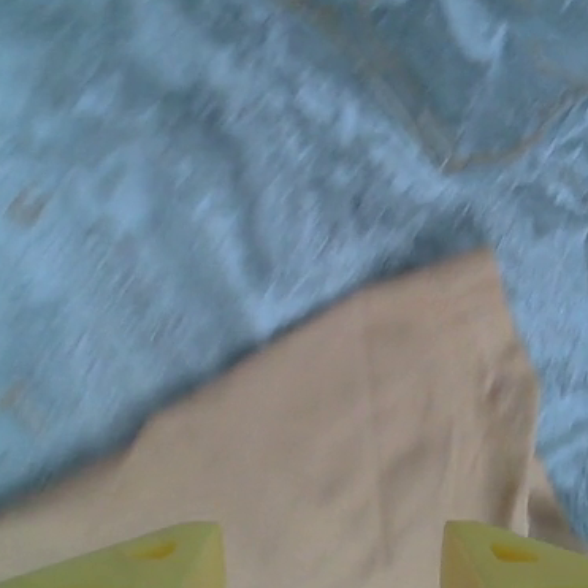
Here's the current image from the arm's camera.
- Euclidean distance to the tan cloth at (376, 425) from fingertips: 0.084 metres
